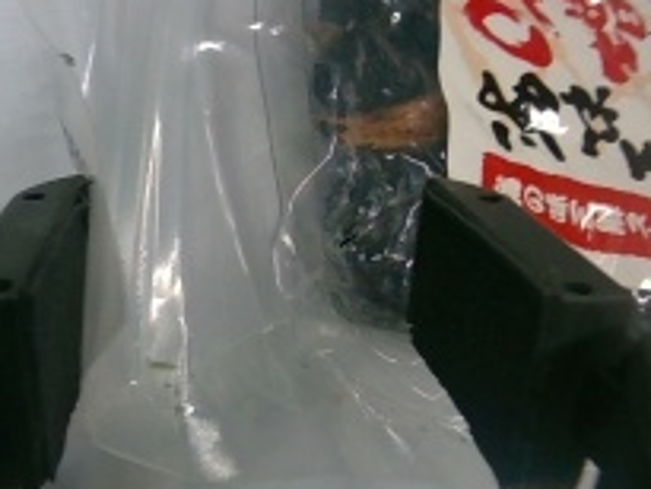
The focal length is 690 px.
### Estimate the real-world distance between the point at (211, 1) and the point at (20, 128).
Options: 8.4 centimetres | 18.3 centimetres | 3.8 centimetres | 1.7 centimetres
3.8 centimetres

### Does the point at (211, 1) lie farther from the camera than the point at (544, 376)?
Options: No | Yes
Yes

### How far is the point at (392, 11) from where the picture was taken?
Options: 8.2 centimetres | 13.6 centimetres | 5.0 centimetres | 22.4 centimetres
13.6 centimetres

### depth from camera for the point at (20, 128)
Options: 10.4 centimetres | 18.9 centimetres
10.4 centimetres

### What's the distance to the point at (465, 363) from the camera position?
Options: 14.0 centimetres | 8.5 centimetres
8.5 centimetres

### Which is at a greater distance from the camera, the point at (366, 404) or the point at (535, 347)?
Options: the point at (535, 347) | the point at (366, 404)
the point at (366, 404)

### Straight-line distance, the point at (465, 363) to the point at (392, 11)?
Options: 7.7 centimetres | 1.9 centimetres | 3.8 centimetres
7.7 centimetres

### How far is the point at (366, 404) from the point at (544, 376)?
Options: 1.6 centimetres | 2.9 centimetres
2.9 centimetres

